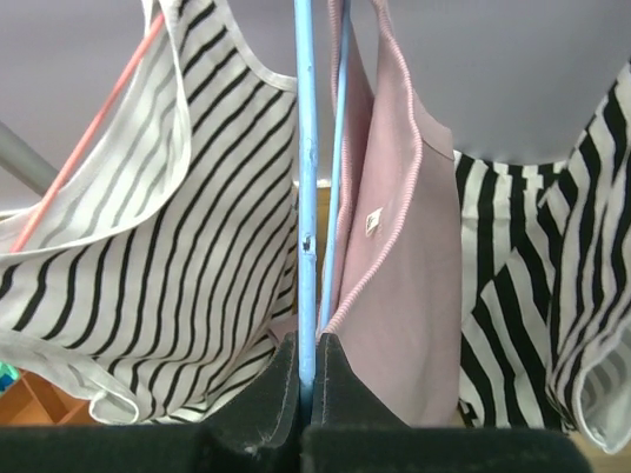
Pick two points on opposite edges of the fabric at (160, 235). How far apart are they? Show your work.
Real span ≈ 28.1 cm
Edges: (45, 378), (289, 78)
Span in pixels = √((289 − 45)² + (378 − 78)²) = 387 px
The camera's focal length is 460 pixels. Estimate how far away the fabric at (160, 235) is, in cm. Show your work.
Depth = focal length × real span / span in pixels = 460 × 28.1 / 387 = 33.4 cm
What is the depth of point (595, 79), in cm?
46.0
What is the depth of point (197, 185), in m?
0.36
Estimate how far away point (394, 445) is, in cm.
3.3
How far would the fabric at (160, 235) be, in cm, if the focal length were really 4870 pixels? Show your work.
Depth = focal length × real span / span in pixels = 4870 × 28.1 / 387 = 353.6 cm
